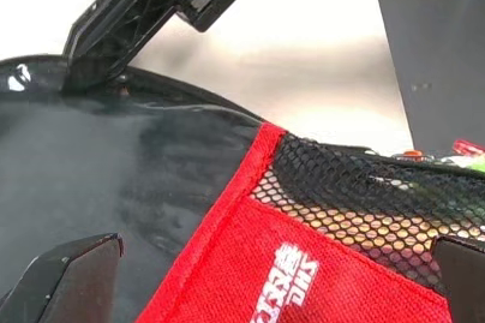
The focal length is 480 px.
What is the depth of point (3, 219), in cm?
18.9
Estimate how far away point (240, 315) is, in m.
0.164
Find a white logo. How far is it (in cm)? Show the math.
Position in the image: (292, 274)
Opposite edges: (262, 290), (300, 305)
Apparent size = sqrt((300 - 262)**2 + (305 - 290)**2) = 41 px
Actual size ~ 1.4 cm
Distance = focal length * actual size / apparent size = 480 * 1.4 / 41 = 16.4 cm
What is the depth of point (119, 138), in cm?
22.7
